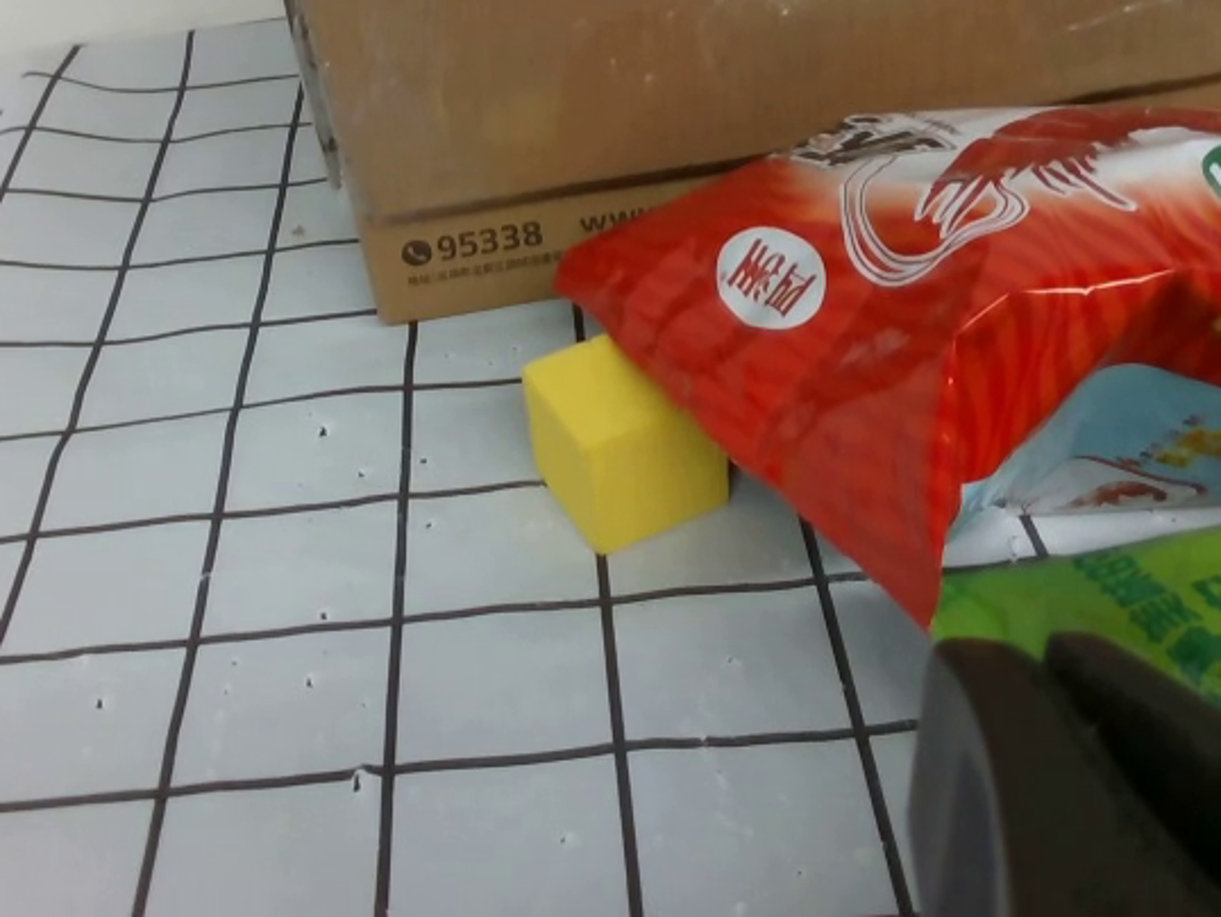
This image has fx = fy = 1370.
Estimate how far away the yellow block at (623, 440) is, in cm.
33.1
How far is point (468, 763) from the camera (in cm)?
29.3
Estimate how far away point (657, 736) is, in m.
0.292
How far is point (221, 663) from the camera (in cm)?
32.6
